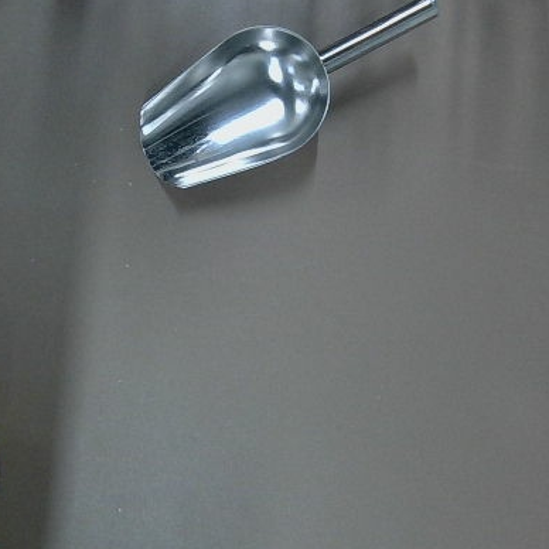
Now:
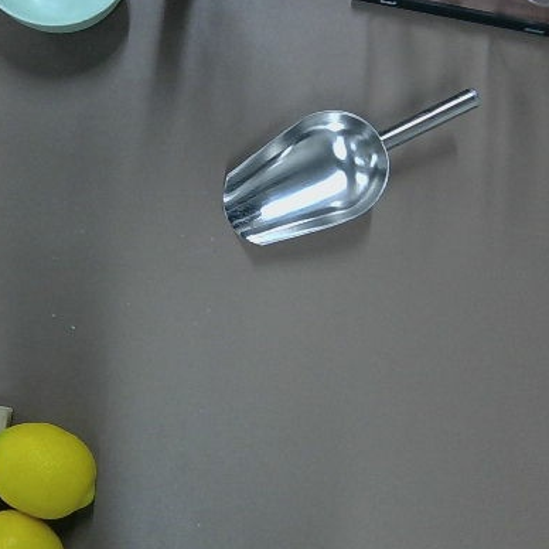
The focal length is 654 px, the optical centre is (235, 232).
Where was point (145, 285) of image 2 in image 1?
[52, 238]
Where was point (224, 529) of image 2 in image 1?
[149, 515]
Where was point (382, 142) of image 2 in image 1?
[323, 62]
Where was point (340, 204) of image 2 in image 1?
[276, 137]
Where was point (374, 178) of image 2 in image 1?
[315, 106]
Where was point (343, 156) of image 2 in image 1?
[279, 80]
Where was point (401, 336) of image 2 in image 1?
[352, 289]
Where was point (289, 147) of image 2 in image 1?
[216, 71]
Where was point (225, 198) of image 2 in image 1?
[143, 134]
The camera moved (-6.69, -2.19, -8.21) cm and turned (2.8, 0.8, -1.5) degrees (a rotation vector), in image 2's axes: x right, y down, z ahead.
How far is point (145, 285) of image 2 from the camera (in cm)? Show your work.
Match in image 1: (52, 238)
Lens distortion: small
Without the rotation = (52, 238) rotated by (-2.8, -0.8, 1.5) degrees = (41, 265)
Shift in x = 41 - 145 = -104 px
Pixels from centre = 41 - 235 = -194 px
Depth = (focal length × move right - pixels from centre × move ahead) / shift = (654 × (-6.69) - (-194) × (-8.21)) / (-104) = (-4375.26 - 1592.74) / (-104) = -5968 / (-104) = 57.4 cm
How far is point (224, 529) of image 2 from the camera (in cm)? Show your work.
Match in image 1: (149, 515)
Lens distortion: small
Without the rotation = (149, 515) rotated by (-2.8, -0.8, 1.5) degrees = (130, 552)
Shift in x = 130 - 224 = -94 px
Pixels from centre = 130 - 235 = -105 px
Depth = (focal length × move right - pixels from centre × move ahead) / shift = (654 × (-6.69) - (-105) × (-8.21)) / (-94) = (-4375.26 - 862.05) / (-94) = -5237.31 / (-94) = 55.7 cm
